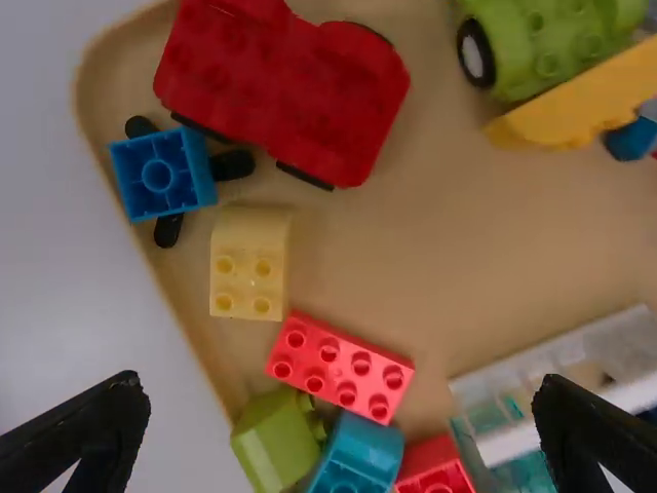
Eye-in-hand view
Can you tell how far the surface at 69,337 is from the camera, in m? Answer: 0.199
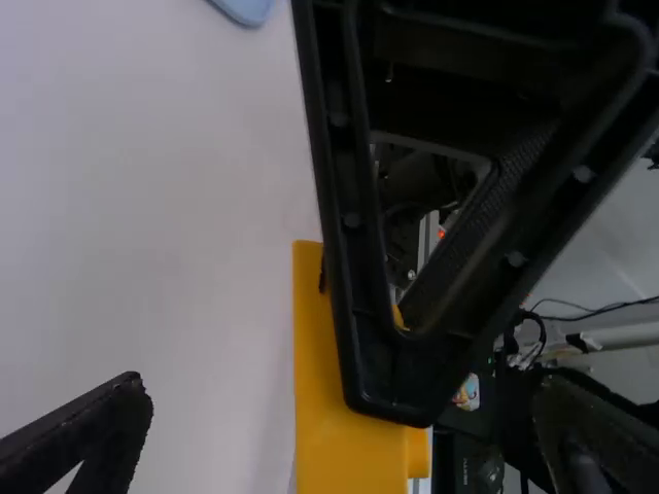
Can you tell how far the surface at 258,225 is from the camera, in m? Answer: 0.357
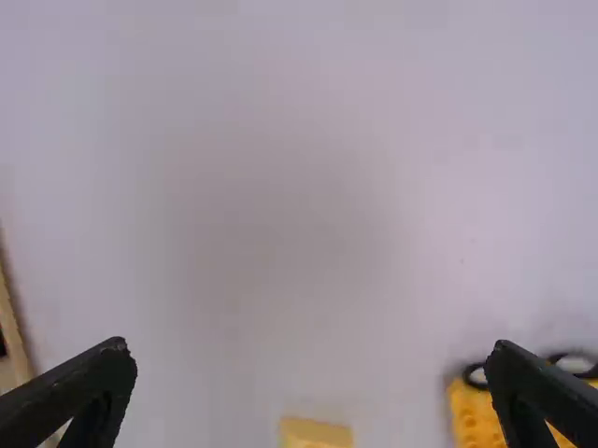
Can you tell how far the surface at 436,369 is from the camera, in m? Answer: 0.226
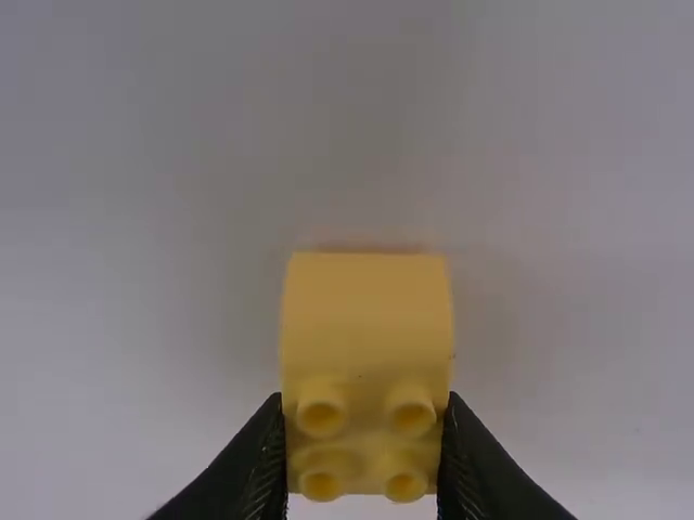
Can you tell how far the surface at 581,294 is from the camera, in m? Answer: 0.100
